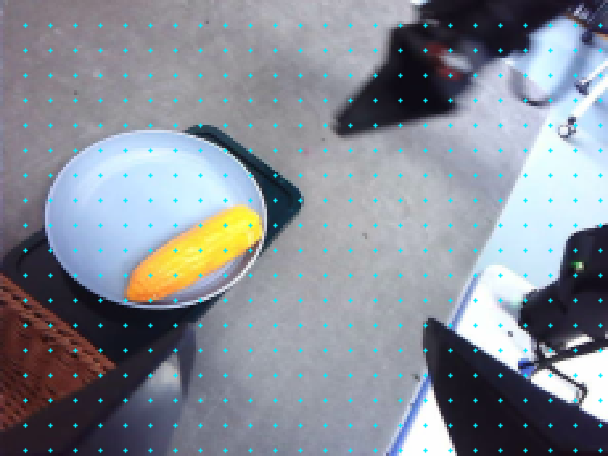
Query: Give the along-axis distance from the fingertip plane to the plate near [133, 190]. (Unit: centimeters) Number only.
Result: 33.5
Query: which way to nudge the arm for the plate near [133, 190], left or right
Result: left
